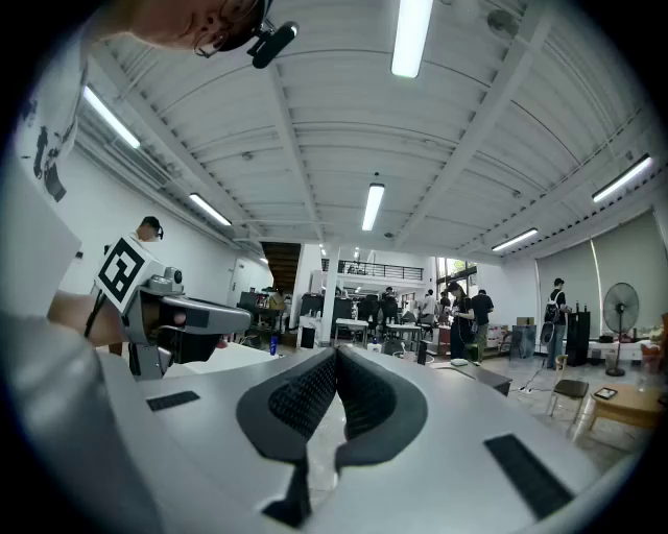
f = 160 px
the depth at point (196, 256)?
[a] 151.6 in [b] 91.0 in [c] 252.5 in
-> [a]
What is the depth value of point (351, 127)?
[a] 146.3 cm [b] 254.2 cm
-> [a]
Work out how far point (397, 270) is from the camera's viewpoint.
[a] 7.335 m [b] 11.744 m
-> [a]
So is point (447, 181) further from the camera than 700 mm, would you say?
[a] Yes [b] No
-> [a]
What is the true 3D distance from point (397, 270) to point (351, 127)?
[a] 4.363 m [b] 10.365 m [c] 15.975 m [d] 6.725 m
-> [d]
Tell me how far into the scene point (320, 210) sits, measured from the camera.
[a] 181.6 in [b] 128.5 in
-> [b]
